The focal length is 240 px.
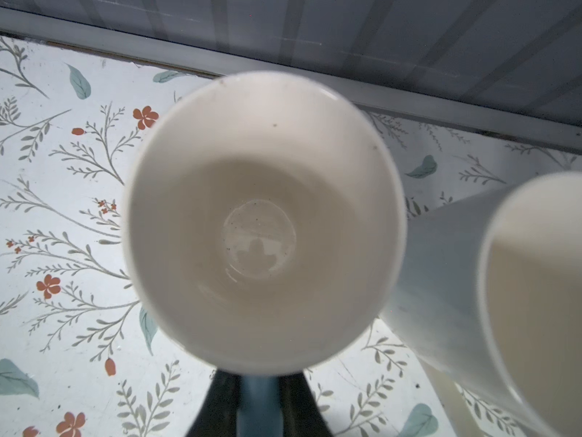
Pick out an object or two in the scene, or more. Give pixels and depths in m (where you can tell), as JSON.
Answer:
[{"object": "back wall", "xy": [377, 30], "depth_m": 0.173}, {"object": "white mug", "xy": [264, 219]}]

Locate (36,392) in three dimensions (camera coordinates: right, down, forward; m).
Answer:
(-0.153, 0.097, 0.131)

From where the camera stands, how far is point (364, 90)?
0.201 metres

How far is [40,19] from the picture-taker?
0.564ft

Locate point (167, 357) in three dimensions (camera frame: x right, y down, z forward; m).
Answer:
(-0.078, 0.081, 0.147)

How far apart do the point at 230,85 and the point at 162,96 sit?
0.140m

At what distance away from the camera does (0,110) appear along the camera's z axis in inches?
5.87

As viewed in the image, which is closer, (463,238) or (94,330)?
(463,238)

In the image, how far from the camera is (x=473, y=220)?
0.094 m

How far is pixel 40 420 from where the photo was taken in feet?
0.425

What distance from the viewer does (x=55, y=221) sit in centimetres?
14.6

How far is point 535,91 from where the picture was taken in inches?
8.40

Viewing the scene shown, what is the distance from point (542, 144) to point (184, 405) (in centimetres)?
32.0

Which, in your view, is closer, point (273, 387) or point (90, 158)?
point (273, 387)

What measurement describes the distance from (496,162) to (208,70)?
0.232 m

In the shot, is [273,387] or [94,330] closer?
[273,387]

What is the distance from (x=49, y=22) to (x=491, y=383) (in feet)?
1.099

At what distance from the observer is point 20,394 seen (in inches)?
5.09
